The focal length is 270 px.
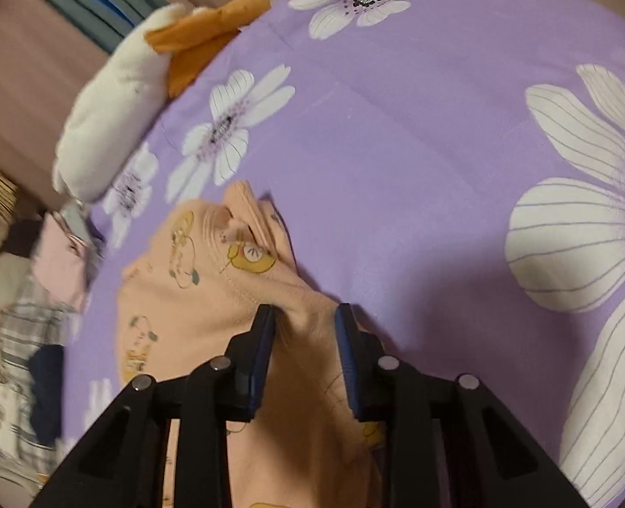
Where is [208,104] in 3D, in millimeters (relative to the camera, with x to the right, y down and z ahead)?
(-173, -247, 372)

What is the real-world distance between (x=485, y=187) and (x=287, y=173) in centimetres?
13.5

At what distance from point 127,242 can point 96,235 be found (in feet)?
0.83

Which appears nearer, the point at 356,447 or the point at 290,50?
the point at 356,447

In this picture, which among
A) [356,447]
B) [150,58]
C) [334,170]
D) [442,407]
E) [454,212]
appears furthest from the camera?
[150,58]

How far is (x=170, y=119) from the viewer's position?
38.7cm

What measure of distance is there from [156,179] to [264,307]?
419 mm

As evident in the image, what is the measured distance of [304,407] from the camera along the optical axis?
0.10 m

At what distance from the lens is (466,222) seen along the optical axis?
0.345ft

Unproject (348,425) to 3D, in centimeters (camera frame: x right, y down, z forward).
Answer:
(1.4, 6.9, 9.0)

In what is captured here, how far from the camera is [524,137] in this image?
0.323 feet

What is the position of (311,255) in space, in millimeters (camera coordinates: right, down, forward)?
(-1, 1, 147)

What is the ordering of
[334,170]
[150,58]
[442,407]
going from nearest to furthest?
[442,407] → [334,170] → [150,58]

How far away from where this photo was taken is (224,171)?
0.835 ft

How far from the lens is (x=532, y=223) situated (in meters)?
0.09

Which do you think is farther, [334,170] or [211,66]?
[211,66]

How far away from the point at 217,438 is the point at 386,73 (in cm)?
25.0

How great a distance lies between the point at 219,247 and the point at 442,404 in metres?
0.13

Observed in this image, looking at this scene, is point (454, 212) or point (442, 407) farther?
point (454, 212)

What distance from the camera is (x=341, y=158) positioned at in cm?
16.6

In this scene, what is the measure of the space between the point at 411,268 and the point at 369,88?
0.519 ft

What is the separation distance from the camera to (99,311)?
1.155ft

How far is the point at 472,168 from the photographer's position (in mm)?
112
